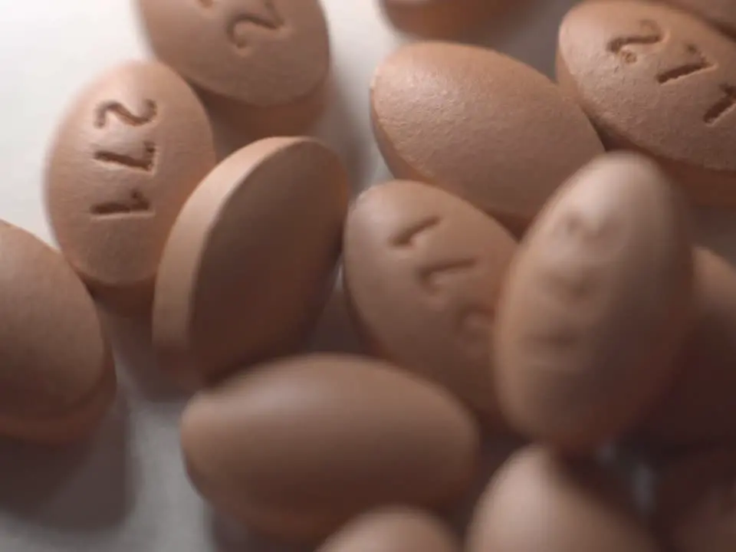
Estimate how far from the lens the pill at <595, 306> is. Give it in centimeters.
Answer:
6.4cm
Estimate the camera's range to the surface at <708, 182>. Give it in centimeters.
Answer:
7.7cm
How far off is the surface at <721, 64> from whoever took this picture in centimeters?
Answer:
7.9cm
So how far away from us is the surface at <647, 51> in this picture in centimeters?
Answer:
7.9cm
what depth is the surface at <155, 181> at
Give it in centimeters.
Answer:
7.4cm
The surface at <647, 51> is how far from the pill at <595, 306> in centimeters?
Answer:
1.9cm
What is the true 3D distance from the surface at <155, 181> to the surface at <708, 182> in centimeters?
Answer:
2.7cm
